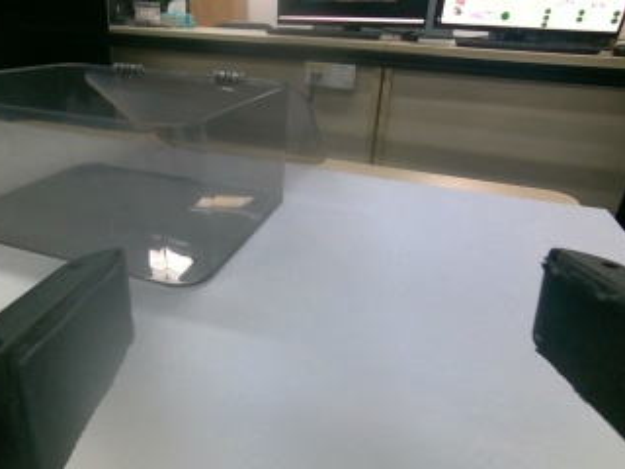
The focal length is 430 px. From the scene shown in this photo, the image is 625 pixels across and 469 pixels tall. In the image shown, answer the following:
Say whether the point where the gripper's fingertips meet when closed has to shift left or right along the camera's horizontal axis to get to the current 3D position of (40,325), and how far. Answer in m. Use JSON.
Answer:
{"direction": "left", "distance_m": 0.044}

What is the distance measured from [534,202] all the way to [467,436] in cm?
28.6

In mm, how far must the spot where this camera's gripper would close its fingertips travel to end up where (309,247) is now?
191

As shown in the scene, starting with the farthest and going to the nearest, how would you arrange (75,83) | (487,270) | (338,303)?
(75,83) → (487,270) → (338,303)

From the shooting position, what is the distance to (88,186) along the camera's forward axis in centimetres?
23.5

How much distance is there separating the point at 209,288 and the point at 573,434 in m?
0.192

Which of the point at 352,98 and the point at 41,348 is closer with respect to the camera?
the point at 41,348

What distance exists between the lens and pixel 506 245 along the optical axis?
32.2 centimetres

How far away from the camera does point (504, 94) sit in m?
1.380

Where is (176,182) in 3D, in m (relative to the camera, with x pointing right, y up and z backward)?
(-0.072, 0.027, -0.222)

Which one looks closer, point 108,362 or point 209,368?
point 108,362

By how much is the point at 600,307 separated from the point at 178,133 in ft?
0.618

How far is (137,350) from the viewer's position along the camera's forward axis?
0.205 m

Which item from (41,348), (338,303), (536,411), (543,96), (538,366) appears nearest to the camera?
(41,348)

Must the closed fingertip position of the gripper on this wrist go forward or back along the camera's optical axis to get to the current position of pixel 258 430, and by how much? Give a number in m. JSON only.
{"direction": "forward", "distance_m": 0.059}

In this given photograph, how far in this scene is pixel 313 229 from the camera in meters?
0.328

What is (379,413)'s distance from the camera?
0.600 feet

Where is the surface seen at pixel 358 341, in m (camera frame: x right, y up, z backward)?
(0.023, -0.055, -0.221)

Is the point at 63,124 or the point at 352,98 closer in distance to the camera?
the point at 63,124

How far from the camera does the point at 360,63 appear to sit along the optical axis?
1.085 metres

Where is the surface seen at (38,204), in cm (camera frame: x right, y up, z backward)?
(-17.0, 1.9, -25.4)

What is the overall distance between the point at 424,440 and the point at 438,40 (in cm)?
165.0

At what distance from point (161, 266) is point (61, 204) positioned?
7.2 centimetres

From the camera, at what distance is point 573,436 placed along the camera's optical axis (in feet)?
0.587

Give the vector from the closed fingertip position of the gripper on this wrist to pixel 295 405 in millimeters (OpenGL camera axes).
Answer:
(-11, -68, -70)

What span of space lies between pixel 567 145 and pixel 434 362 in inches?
57.44

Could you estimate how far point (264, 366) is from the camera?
0.662 ft
